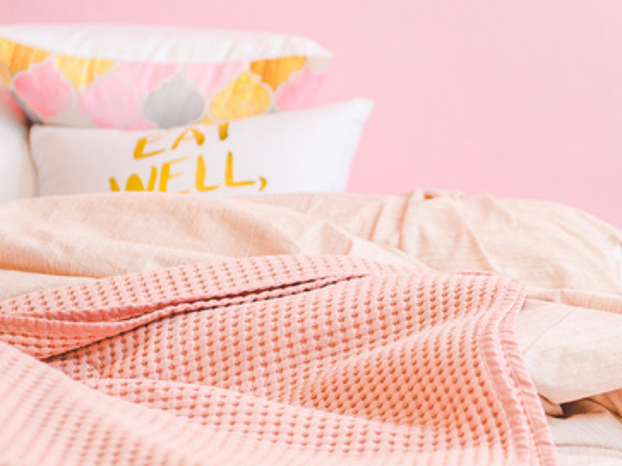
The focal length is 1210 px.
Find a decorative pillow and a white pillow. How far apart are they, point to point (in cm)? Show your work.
Decorative pillow: at (151, 74), depth ≈ 160.5 cm
White pillow: at (206, 155), depth ≈ 149.3 cm
Gap across the image ≈ 14.9 cm
Depth gap = 160.5 - 149.3 = 11.2 cm
Straight-line distance = sqrt(gap across the image^2 + depth gap^2) = sqrt(14.9^2 + 11.2^2) = 18.6 cm
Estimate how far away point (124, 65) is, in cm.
160.3
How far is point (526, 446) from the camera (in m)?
0.867
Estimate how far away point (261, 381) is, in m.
0.961
